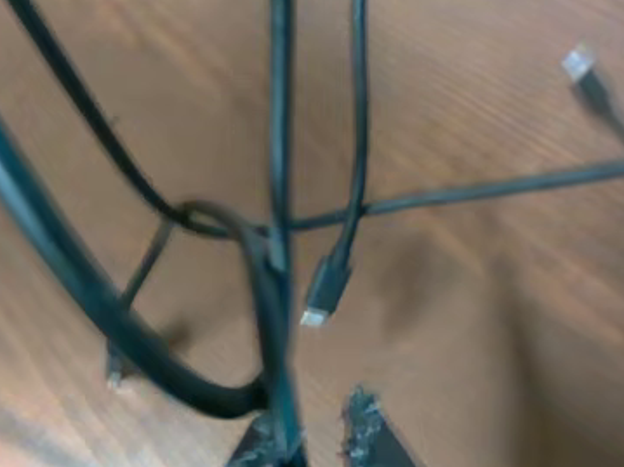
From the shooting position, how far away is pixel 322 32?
36.0cm

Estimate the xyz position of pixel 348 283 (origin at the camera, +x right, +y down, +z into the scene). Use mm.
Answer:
(17, 24, 270)

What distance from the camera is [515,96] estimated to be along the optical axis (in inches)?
12.64

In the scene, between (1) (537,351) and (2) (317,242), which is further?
(2) (317,242)

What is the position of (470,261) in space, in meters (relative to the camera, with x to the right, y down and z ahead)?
(0.076, 0.014, 0.271)

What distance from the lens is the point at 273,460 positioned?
0.080m

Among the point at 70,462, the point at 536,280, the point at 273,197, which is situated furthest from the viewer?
the point at 273,197

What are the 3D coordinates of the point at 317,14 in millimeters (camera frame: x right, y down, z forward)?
(3, -140, 367)

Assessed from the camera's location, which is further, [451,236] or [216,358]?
[451,236]

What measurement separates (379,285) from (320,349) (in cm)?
4.2

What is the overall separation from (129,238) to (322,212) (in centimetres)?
10.1

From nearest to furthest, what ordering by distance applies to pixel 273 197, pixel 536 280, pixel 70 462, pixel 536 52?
1. pixel 70 462
2. pixel 536 280
3. pixel 273 197
4. pixel 536 52

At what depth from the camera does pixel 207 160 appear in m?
0.314

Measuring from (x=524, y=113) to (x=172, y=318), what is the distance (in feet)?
0.711

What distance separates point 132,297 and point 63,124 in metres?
0.130

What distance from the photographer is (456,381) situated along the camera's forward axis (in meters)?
0.242

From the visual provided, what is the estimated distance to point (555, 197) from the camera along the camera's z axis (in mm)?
286

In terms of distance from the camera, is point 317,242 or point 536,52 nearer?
point 317,242

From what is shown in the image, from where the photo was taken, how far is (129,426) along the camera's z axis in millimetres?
242

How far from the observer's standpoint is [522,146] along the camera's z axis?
30.3 centimetres

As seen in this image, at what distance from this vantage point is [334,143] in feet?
1.029

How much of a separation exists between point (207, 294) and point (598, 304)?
0.594ft

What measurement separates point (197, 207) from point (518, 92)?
19.0cm
